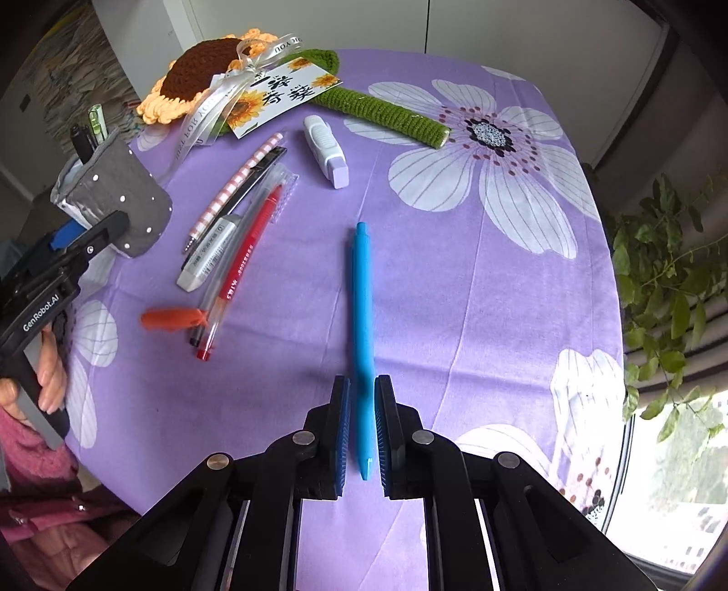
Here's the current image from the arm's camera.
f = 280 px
the blue pen at (362, 291) z distance from camera (meters) ... 0.15
the purple floral tablecloth at (455, 296) → the blue pen at (362, 291) length (meters) ... 0.05
distant one of the spot at (454, 262), the spot at (258, 397) ... spot at (454, 262)
the spot at (312, 507) z-depth (meters) ... 0.12
est. distance the spot at (518, 112) to the spot at (454, 262) (meters) ... 0.24
the purple floral tablecloth at (455, 296) distance to camera (meters) ... 0.15
